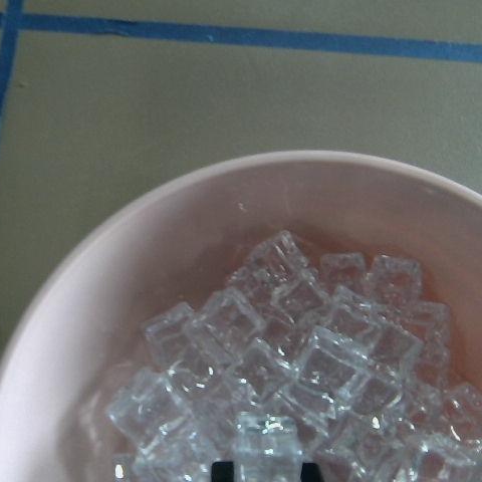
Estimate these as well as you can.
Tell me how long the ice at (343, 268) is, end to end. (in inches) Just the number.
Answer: 0.8
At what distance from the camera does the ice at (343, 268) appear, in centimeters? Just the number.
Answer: 19.9
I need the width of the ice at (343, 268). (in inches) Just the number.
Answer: 0.5
